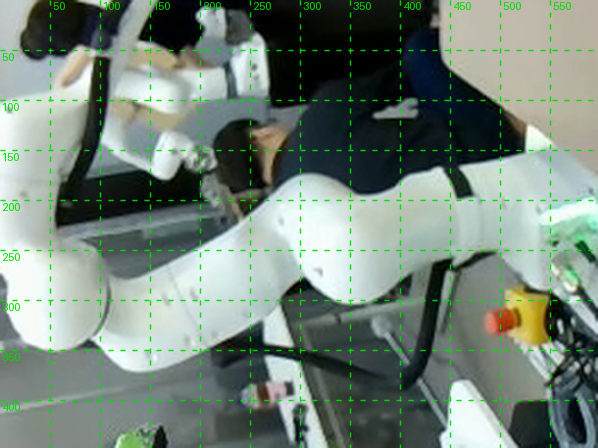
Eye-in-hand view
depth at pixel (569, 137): 31.5 in
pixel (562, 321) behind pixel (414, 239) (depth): 6.9 in
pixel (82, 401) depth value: 159.2 in
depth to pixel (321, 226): 35.9 in
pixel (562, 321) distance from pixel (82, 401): 133.2 in
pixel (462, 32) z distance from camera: 39.2 in
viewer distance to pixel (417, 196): 36.6 in
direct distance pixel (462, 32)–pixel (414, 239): 11.0 in
